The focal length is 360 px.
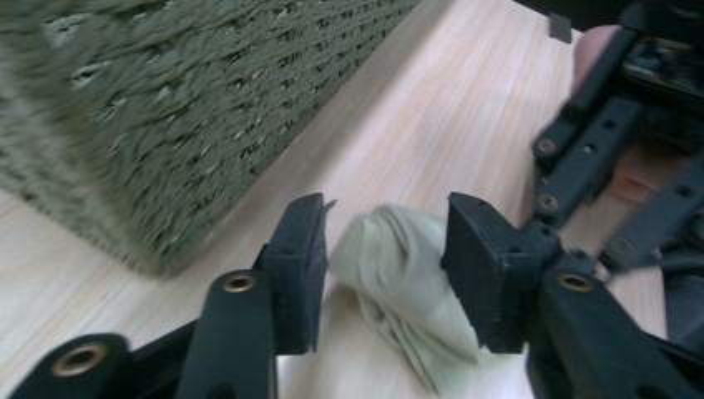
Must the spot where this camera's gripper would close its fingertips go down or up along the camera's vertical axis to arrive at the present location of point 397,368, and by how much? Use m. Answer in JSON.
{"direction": "down", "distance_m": 0.055}

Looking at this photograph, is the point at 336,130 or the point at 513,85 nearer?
the point at 336,130

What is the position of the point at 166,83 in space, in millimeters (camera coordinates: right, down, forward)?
(-46, -29, 89)

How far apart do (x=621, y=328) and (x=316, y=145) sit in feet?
0.499

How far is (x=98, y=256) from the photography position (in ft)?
0.437

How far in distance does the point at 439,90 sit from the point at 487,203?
0.527 ft

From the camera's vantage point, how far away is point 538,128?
0.238 meters

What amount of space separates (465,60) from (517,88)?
0.139ft

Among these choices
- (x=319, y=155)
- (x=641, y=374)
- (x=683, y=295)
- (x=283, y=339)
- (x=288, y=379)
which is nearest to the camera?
(x=641, y=374)

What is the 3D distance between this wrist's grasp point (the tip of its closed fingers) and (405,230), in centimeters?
0.9

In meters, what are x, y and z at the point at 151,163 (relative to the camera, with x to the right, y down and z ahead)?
(-0.055, -0.010, 0.099)

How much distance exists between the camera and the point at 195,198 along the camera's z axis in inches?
4.98

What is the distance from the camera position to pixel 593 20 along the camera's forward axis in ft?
1.202

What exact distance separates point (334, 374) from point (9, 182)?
0.446 feet

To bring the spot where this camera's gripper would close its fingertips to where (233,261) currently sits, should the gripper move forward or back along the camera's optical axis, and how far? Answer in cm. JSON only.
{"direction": "forward", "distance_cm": 3.0}

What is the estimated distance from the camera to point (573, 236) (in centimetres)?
19.1

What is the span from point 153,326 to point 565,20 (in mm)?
412

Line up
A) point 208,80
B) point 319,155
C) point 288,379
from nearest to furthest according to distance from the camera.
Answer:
point 208,80 → point 288,379 → point 319,155

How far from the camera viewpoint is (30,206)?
0.453 feet

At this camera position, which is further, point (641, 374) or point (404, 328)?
point (404, 328)

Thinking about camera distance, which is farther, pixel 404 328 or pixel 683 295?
pixel 683 295

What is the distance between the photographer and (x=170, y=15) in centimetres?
8.0

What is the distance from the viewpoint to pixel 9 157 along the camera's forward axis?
0.351ft

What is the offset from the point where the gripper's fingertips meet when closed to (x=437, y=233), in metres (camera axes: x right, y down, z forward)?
(0.018, 0.004, 0.004)

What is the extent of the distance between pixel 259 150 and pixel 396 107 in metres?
0.098

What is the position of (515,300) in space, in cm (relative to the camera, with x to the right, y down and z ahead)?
(3.3, 2.0, 7.3)

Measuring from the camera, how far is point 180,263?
138 millimetres
